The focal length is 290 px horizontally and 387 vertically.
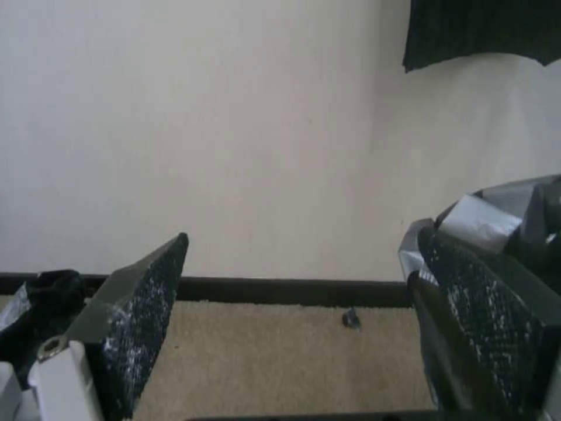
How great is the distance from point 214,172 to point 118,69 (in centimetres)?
20.5

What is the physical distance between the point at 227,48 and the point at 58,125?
0.34 metres

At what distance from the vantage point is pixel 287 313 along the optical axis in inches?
25.65

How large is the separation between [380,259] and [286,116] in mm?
313

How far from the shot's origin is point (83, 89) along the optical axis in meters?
0.49

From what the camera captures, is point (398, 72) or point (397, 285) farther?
point (397, 285)

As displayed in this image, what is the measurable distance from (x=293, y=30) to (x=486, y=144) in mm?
375

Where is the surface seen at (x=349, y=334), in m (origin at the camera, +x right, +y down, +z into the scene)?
(0.150, 0.194, 0.609)

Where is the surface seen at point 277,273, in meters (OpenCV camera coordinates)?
(-0.005, 0.102, 0.649)

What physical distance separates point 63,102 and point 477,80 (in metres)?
0.71

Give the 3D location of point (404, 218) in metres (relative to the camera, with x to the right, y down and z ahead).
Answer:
(0.252, 0.009, 0.577)

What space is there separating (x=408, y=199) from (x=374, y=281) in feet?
0.54

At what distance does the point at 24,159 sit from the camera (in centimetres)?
55.8

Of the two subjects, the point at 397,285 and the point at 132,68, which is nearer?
the point at 132,68

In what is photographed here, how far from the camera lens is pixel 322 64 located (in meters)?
0.46

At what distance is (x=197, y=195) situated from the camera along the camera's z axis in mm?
577

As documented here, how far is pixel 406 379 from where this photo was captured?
0.54m

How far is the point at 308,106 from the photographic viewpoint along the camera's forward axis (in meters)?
0.50

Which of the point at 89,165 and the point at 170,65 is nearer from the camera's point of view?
the point at 170,65

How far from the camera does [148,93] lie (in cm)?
49.3

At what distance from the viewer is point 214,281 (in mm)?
663
